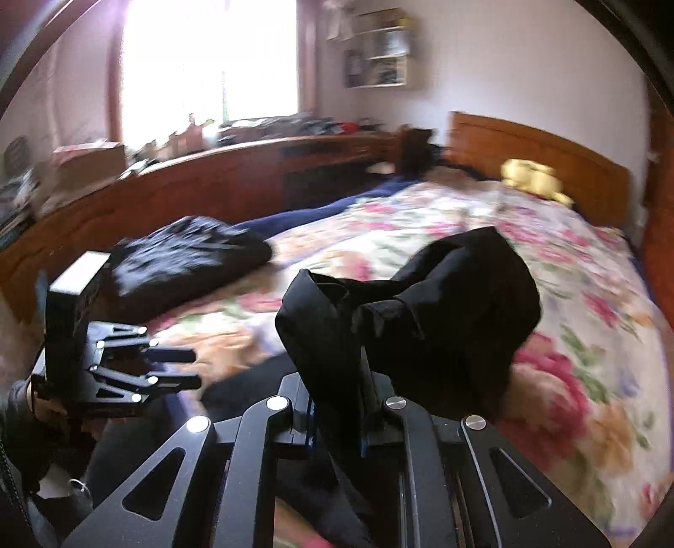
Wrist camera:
Q1. How far away from the viewer does point (458,100) sit in m?
A1. 1.4 m.

Q2. Point (174,154) vs point (474,133): is the first one nearer the camera?
A2. Yes.

Q3. distance camera point (270,124)
Measure in m.
A3. 1.5 m.

Q4. What depth does the camera see point (375,101) at in m?
A4. 1.8 m.

Q5. How far is point (381,73) from where the picture was taken in m?
A5. 1.5 m.

